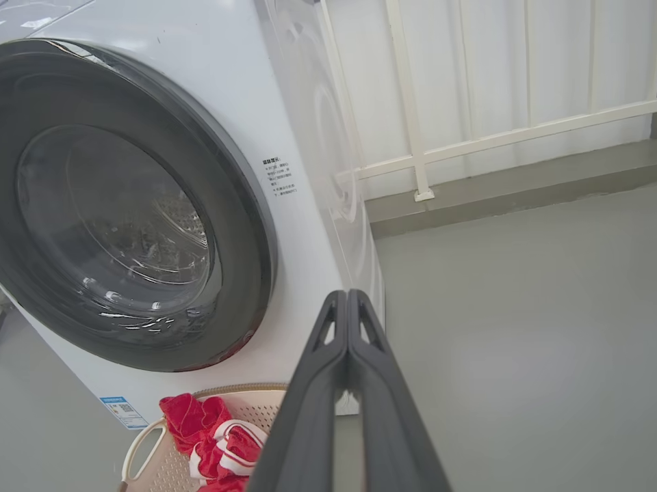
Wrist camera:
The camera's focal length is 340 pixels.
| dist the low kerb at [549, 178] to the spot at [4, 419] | 1932 mm |
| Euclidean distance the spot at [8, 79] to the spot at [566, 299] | 1017 mm |
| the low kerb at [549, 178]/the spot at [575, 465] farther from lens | the low kerb at [549, 178] |
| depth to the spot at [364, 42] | 1181 mm |
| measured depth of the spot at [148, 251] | 547 mm |
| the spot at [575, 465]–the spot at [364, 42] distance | 1265 mm |
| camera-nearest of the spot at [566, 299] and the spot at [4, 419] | the spot at [566, 299] |
